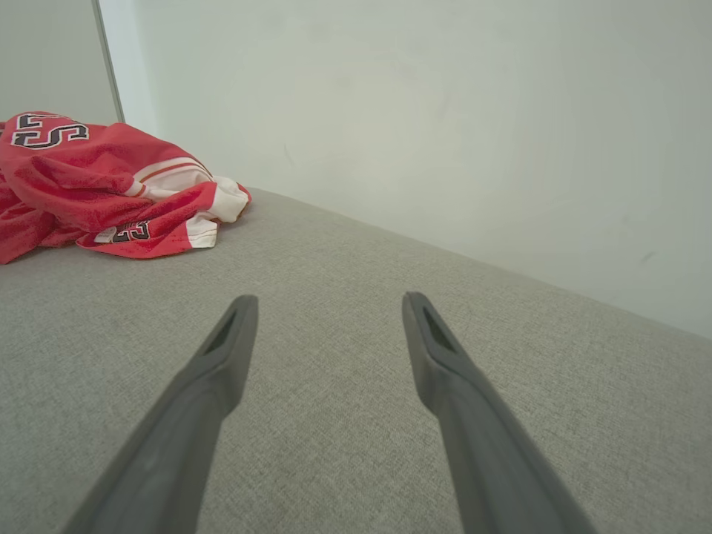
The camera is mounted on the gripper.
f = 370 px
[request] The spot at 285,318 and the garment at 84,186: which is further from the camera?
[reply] The garment at 84,186.
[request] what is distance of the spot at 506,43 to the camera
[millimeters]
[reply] It's 433 millimetres away.
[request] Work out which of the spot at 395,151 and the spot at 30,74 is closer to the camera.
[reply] The spot at 395,151 is nearer.
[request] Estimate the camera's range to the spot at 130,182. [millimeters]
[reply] Looks like 351 millimetres.
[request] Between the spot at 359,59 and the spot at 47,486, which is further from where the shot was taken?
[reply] The spot at 359,59, I'd say.
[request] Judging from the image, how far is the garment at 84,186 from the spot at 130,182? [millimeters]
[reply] My estimate is 43 millimetres.
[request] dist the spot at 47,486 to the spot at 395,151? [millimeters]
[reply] Around 543 millimetres.
